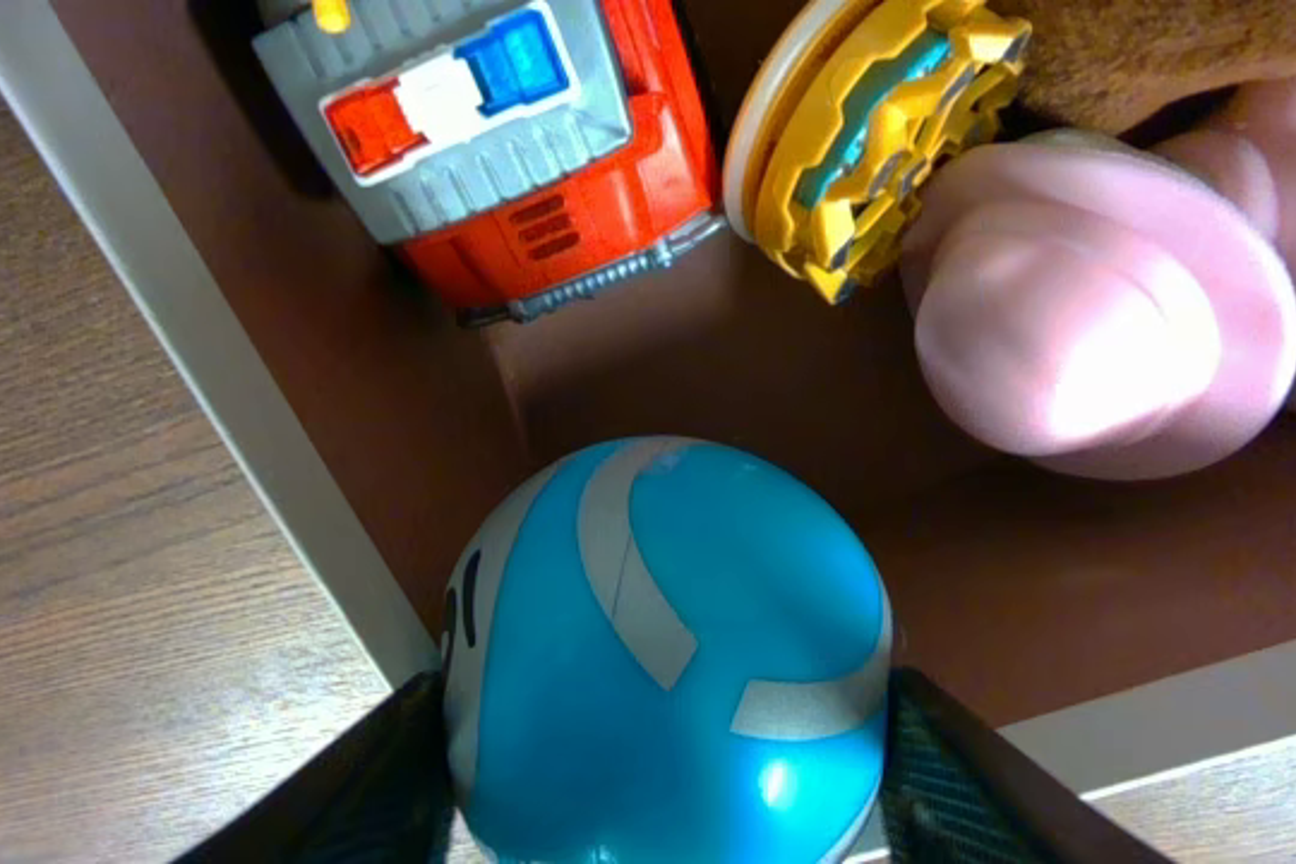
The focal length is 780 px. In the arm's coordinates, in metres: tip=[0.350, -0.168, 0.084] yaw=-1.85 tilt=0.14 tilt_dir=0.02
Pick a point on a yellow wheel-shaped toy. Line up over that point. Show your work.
Yellow wheel-shaped toy: pixel (889, 75)
Going straight down, the gripper lands at: (666, 709)
Gap right in the image ≈ 0.029 m
Gap up in the image ≈ 0.076 m
Image right, in the arm's axes = (cos(yaw), sin(yaw)) = (cos(-1.85), sin(-1.85)) = (-0.276, -0.961)
Image up, in the arm's axes = (-sin(yaw), cos(yaw)) = (0.961, -0.276)
Move = gap right × image right + gap up × image up = 0.029 × (-0.276, -0.961) + 0.076 × (0.961, -0.276) = (0.065, -0.049) m
New position = tip + move = (0.350, -0.168) + (0.065, -0.049) = (0.415, -0.217) m
Length of the move = √(0.065² + (-0.049)²) = 0.081 m
Lined up to begin with (within 0.02 m)? 0.081 ≥ 0.02, so no
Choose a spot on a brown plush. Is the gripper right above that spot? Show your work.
Brown plush: pixel (1129, 56)
Going straight down, the gripper lands at: (666, 709)
Gap right in the image ≈ 0.061 m
Gap up in the image ≈ 0.079 m
Image right, in the arm's axes = (cos(yaw), sin(yaw)) = (cos(-1.85), sin(-1.85)) = (-0.276, -0.961)
Image up, in the arm's axes = (-sin(yaw), cos(yaw)) = (0.961, -0.276)
Move = gap right × image right + gap up × image up = 0.061 × (-0.276, -0.961) + 0.079 × (0.961, -0.276) = (0.059, -0.080) m
New position = tip + move = (0.350, -0.168) + (0.059, -0.080) = (0.409, -0.248) m
Length of the move = √(0.059² + (-0.080)²) = 0.099 m
Lined up (within 0.02 m)? 0.099 ≥ 0.02, so no
